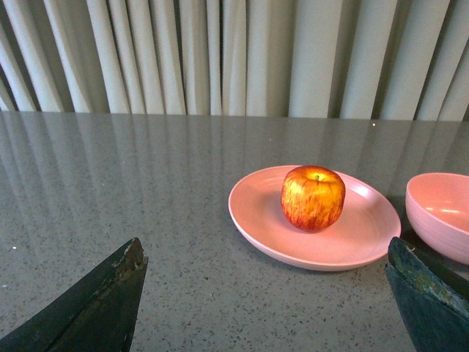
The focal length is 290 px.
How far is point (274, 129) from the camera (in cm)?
65.6
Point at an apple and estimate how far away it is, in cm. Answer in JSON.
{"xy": [313, 190], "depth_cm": 30.1}
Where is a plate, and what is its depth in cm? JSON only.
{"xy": [355, 241], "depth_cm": 32.1}
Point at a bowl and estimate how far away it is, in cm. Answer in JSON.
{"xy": [437, 196], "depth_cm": 36.0}
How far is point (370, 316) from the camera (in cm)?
24.5
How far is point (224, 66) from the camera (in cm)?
67.1
